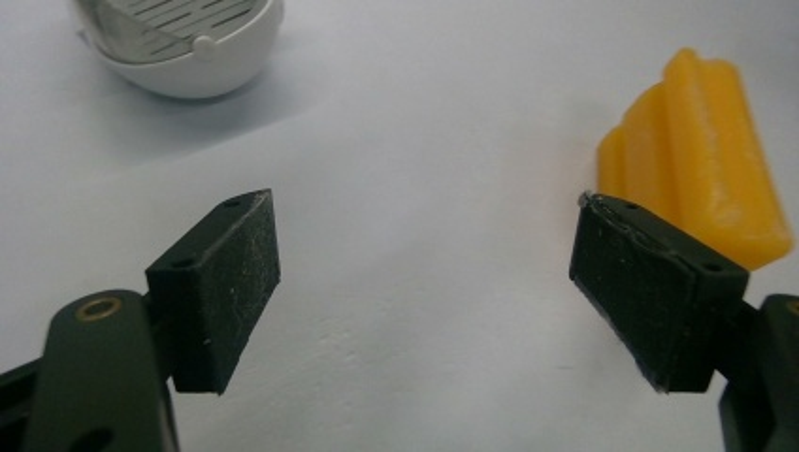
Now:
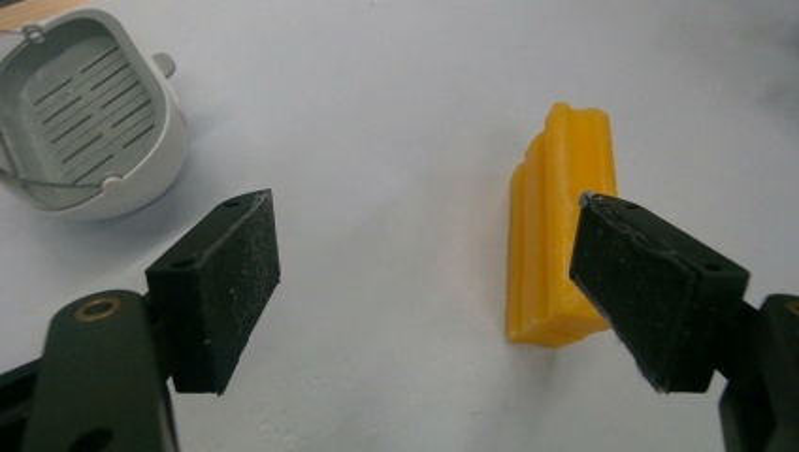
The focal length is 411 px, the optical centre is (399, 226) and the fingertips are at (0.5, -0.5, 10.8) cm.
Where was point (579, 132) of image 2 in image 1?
[707, 82]
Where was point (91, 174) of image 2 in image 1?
[171, 47]
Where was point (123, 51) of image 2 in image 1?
out of view
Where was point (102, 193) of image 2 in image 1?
[191, 53]
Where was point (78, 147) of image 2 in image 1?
[162, 21]
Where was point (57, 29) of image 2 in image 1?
out of view
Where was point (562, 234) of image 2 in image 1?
[707, 181]
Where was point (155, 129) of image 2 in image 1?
[251, 12]
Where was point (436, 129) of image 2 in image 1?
[523, 89]
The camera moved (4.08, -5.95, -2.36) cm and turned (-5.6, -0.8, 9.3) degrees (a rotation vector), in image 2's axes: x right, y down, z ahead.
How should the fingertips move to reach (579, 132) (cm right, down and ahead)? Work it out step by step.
Match in image 1: (707, 82)
Lens distortion: small
Corrected for the turn = (707, 82) rotated by (5.6, 0.8, -9.3) degrees = (698, -19)
Shift in y = -19 - 132 = -151 px
Pixels from centre = -19 - 226 = -245 px
Depth = (focal length * move down - pixels from centre * move ahead) / shift = (411 * (-5.95) - (-245) * (-2.36)) / (-151) = (-2445.45 - 578.2) / (-151) = -3023.65 / (-151) = 20.0 cm
Right of the camera = (x - centre x) * depth / focal length = (579 - 399) * 20.0 / 411 = 8.8 cm
Down from the camera = (y - centre y) * depth / focal length = (132 - 226) * 20.0 / 411 = -4.6 cm
Offset = (right, down, depth) - fingertips = (8.8, -4.6, 20.0) - (0.5, -0.5, 10.8) = (8.3, -4.1, 9.2) cm
Would the fingertips close on that exact spot? no
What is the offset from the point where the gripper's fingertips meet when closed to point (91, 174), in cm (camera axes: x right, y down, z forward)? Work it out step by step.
Match in image 1: (171, 47)
Lens distortion: small
Corrected for the turn = (171, 47) rotated by (5.6, 0.8, -9.3) degrees = (138, 40)
Shift in y = 40 - 174 = -134 px
Pixels from centre = 40 - 226 = -186 px
Depth = (focal length * move down - pixels from centre * move ahead) / shift = (411 * (-5.95) - (-186) * (-2.36)) / (-134) = (-2445.45 - 438.96) / (-134) = -2884.41 / (-134) = 21.5 cm
Right of the camera: about -16.3 cm
Down from the camera: about -2.8 cm
Offset = (right, down, depth) - fingertips = (-16.3, -2.8, 21.5) - (0.5, -0.5, 10.8) = (-16.8, -2.3, 10.7) cm
Would the fingertips close on that exact spot? no
